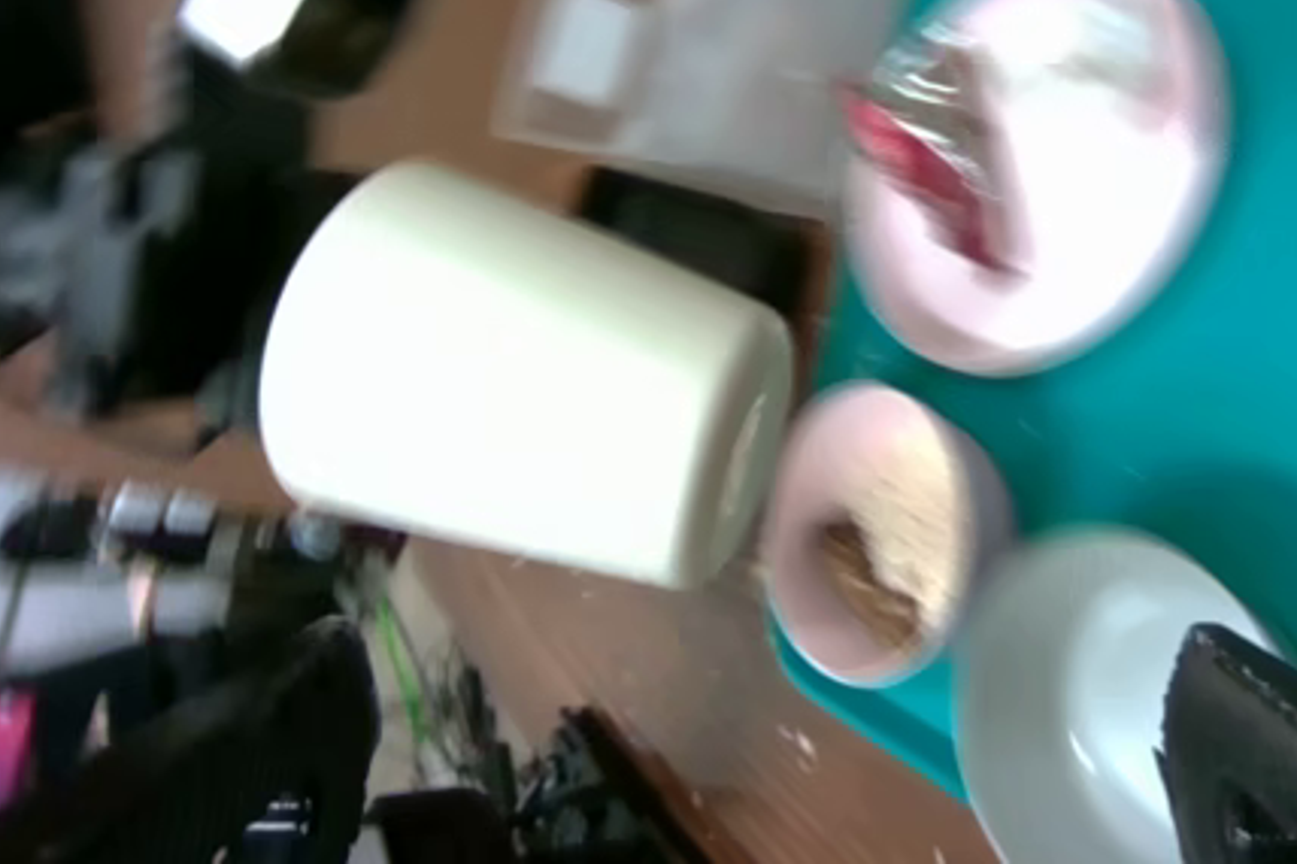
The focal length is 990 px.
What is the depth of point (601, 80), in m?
0.754
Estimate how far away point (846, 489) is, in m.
0.452
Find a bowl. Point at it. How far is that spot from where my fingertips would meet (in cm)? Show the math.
Where the fingertips would meet: pixel (765, 675), depth ≈ 9.5 cm
Bowl: pixel (859, 419), depth ≈ 43.1 cm
Forward = object depth − fingertip depth = 43.1 − 9.5 = 33.6 cm
Right of the fingertips ≈ 4.0 cm
Down from the fingertips ≈ 1.1 cm
Straight-line distance = √(forward² + right² + down²) = √(33.6² + 4.0² + 1.1²) = 33.9 cm
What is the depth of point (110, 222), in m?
0.209
